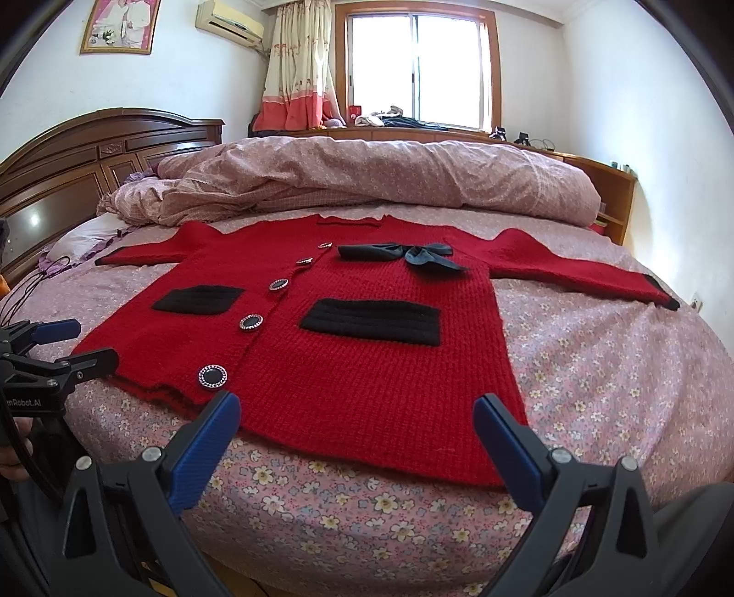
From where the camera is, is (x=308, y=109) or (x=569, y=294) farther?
(x=308, y=109)

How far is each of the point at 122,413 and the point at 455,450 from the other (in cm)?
25.2

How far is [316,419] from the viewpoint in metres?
0.163

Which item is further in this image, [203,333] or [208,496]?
[203,333]

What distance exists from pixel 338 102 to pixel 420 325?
2.885m

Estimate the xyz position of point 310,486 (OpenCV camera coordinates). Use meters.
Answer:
(-0.024, 0.097, 0.136)

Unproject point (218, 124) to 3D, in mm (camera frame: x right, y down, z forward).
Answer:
(-1078, -1509, 1664)

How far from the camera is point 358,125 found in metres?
2.063

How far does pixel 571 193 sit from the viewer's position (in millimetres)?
579

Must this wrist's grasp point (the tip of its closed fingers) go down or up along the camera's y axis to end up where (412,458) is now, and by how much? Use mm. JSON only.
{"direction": "down", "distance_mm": 44}

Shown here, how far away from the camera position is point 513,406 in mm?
150

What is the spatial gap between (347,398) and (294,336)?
0.254 feet

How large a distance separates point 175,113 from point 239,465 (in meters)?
2.097

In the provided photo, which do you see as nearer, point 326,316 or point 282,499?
point 282,499

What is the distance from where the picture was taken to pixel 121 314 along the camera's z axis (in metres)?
0.263

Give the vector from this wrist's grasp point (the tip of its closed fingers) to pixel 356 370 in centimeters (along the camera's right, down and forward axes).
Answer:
(0.1, 0.3, 6.7)

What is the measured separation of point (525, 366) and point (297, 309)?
20.8 cm

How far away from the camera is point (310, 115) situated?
80.40 inches

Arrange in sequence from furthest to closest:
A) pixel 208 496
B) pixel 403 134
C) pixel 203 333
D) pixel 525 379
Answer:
1. pixel 403 134
2. pixel 203 333
3. pixel 525 379
4. pixel 208 496

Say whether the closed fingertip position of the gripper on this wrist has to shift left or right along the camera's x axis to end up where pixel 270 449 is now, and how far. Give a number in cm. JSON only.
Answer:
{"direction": "left", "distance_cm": 5.2}

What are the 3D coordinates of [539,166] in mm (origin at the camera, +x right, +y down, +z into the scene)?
(557, -441, 620)

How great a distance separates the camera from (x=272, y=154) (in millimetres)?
626

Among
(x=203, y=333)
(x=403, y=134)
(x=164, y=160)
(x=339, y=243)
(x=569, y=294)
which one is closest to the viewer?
(x=203, y=333)

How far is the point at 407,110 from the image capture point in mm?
2207

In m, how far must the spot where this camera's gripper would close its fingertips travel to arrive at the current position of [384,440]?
0.045

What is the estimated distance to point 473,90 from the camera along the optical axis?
6.297ft

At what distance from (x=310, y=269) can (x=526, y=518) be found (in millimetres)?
323
